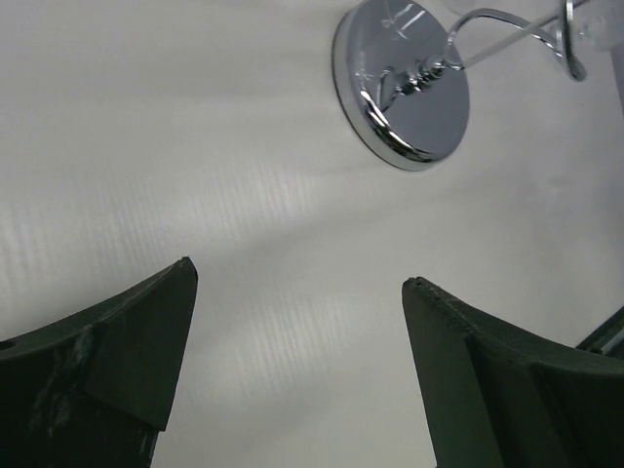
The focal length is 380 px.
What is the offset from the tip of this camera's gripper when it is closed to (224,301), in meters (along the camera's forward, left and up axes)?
(0.076, 0.047, -0.018)

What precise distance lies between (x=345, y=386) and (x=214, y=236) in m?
0.138

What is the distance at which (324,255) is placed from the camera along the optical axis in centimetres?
26.8

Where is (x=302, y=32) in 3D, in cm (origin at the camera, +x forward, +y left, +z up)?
(27.9, 0.9, 15.2)

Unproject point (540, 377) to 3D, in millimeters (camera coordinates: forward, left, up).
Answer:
(60, -36, -22)

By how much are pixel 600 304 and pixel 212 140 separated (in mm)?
547

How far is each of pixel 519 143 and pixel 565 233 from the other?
0.442 ft

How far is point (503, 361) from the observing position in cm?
7.2

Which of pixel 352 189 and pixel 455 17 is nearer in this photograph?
pixel 352 189

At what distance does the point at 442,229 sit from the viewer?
0.343 metres

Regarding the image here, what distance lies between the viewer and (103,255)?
0.193 m

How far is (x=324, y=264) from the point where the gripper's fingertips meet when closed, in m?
0.119

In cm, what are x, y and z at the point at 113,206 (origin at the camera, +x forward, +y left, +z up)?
(19.8, 10.5, 1.7)

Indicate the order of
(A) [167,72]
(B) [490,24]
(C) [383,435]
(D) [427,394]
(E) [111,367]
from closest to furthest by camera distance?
(E) [111,367] → (D) [427,394] → (A) [167,72] → (C) [383,435] → (B) [490,24]

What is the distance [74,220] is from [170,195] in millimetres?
49

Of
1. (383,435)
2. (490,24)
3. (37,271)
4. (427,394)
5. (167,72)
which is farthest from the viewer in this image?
(490,24)

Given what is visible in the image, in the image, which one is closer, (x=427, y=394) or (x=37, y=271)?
(x=427, y=394)

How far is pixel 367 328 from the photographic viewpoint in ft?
0.928

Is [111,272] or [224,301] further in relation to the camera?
[224,301]

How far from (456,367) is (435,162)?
26.1 cm

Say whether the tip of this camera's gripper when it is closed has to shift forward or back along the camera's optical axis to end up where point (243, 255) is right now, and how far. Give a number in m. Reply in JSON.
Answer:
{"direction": "forward", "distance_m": 0.086}

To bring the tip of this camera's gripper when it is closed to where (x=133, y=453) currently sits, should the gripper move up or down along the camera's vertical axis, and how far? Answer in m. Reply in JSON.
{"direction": "down", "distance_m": 0.037}

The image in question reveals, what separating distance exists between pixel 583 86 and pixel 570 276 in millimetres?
295

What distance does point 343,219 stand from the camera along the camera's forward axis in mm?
282

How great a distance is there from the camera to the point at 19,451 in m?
0.064

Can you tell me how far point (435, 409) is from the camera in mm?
112

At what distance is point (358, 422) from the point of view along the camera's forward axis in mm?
269
